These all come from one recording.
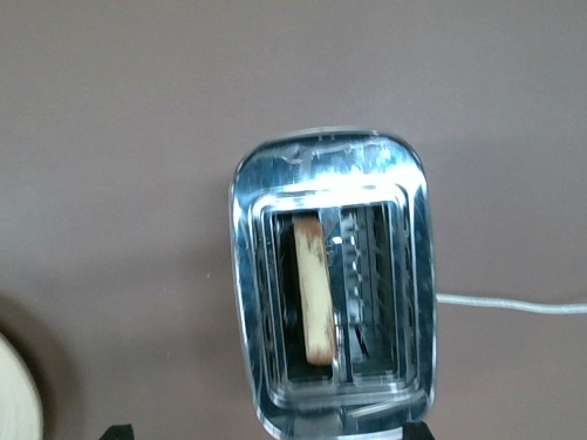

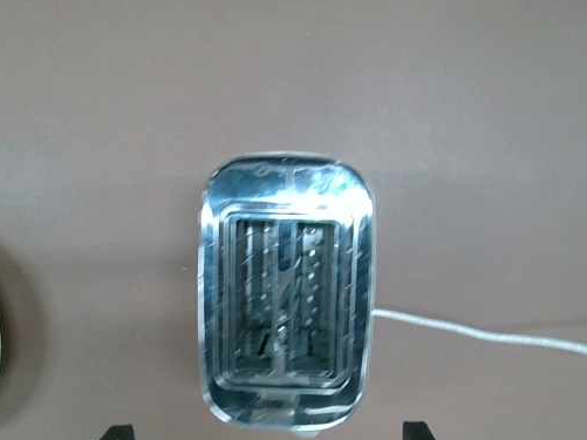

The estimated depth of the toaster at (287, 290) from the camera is 40.3 cm.
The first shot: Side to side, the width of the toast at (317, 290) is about 2.1 cm.
